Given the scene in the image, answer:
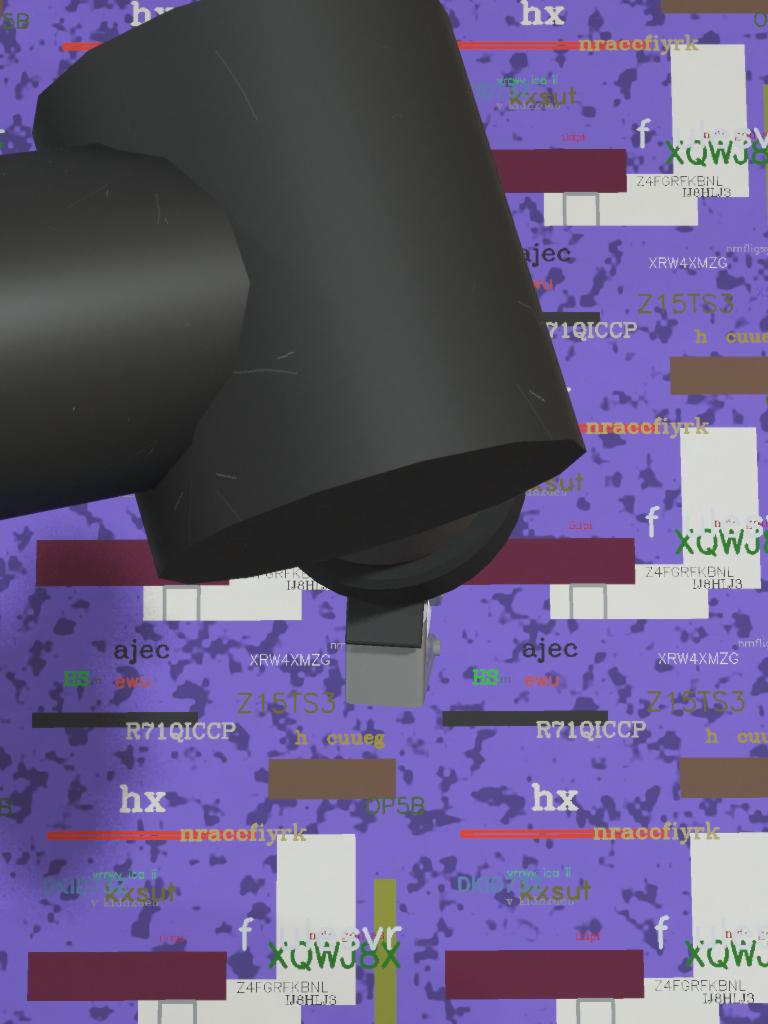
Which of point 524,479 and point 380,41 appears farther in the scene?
point 524,479

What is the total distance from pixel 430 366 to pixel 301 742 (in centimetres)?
59.4

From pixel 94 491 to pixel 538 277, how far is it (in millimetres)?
624

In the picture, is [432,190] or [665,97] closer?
[432,190]

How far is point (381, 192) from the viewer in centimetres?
35.9

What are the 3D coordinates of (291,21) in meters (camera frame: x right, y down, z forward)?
(-0.014, -0.076, 0.361)

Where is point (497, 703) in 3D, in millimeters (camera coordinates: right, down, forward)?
(45, 77, 939)

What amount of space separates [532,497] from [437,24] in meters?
0.579

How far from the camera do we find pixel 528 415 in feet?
1.190

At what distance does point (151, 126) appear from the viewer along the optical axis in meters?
0.363

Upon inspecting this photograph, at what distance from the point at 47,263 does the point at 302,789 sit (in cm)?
61.0

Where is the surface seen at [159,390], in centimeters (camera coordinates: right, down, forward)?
(-3.4, -1.8, 35.0)

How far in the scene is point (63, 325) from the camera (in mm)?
340

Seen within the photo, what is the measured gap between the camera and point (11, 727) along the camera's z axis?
93.7 centimetres

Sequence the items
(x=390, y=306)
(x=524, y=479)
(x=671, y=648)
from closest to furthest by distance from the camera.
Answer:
(x=390, y=306) < (x=524, y=479) < (x=671, y=648)

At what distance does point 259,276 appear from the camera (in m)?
0.354

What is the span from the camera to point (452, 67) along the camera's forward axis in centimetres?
38.0

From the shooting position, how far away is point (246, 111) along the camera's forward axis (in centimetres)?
35.9

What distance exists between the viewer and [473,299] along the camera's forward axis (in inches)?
14.23

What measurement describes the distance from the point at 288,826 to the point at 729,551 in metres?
0.209

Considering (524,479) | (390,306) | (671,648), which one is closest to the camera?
(390,306)

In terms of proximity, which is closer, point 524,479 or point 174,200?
point 174,200

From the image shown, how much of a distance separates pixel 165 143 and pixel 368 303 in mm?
41
